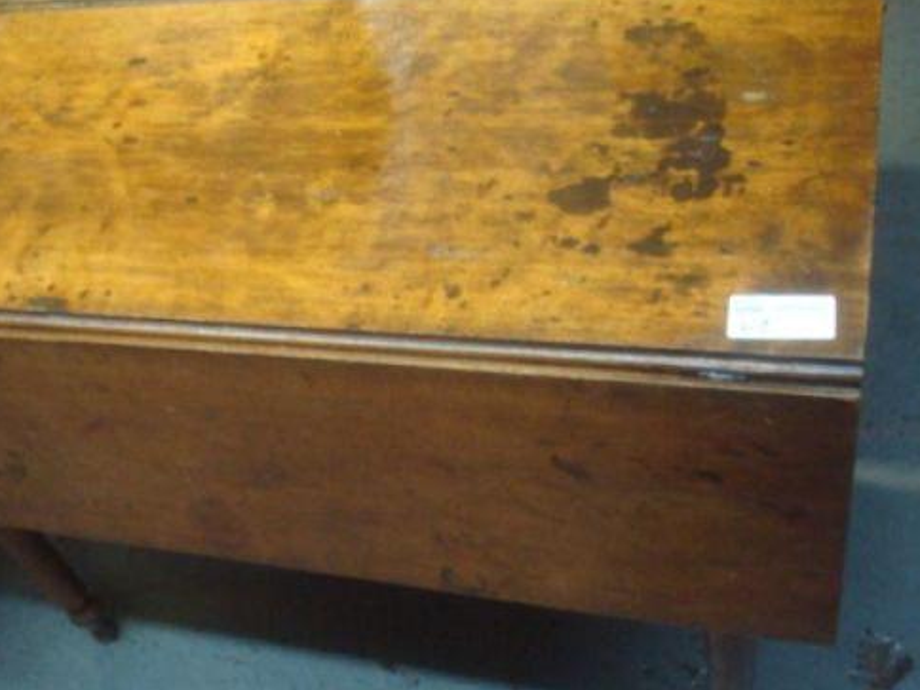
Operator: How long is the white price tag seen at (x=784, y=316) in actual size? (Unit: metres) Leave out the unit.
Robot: 0.10
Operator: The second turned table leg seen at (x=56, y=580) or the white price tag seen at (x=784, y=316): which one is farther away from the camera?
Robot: second turned table leg
